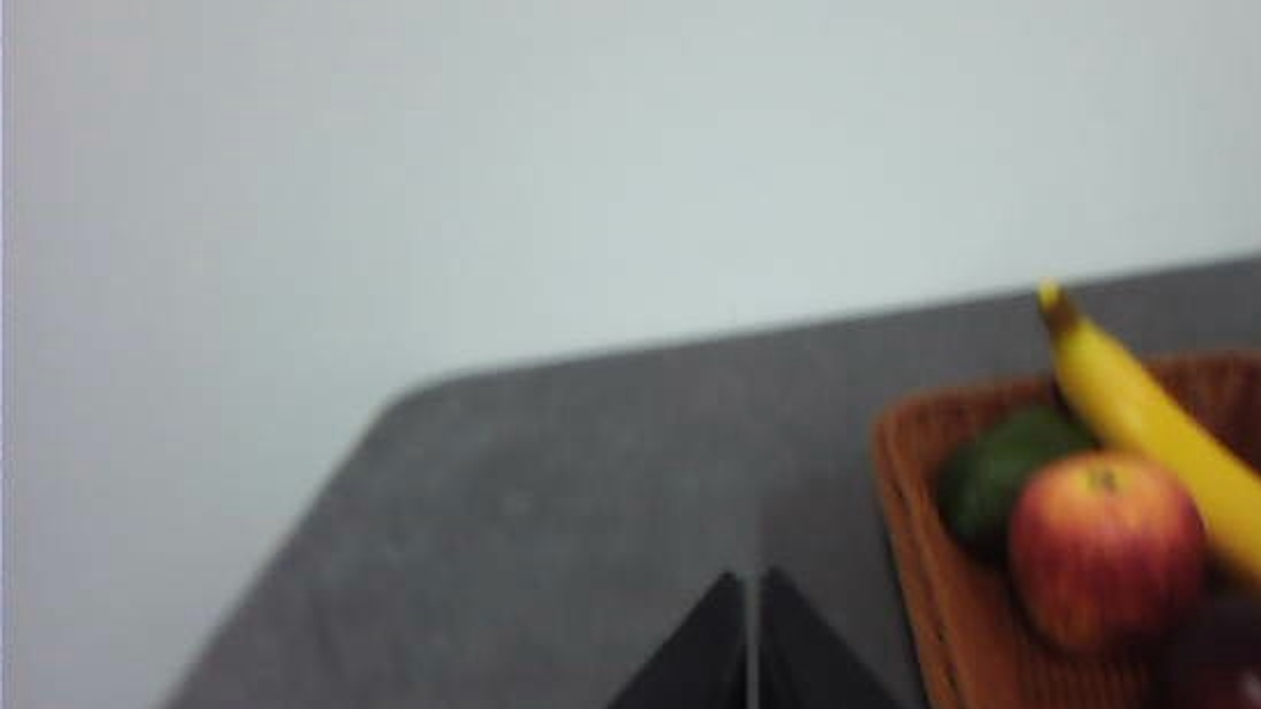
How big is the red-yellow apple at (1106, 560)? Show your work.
Real span ≈ 7.2 cm
Edge pixels: (1106, 452), (1106, 652)
Span in the image = 652 − 452 = 200 px
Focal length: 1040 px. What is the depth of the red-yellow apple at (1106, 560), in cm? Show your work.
Depth = focal length × real span / span in the image = 1040 × 7.2 / 200 = 37.4 cm
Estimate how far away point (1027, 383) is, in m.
0.490
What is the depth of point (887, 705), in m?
0.090
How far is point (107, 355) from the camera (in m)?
0.744
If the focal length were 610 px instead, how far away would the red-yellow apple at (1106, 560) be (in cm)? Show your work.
Depth = focal length × real span / span in the image = 610 × 7.2 / 200 = 22.0 cm
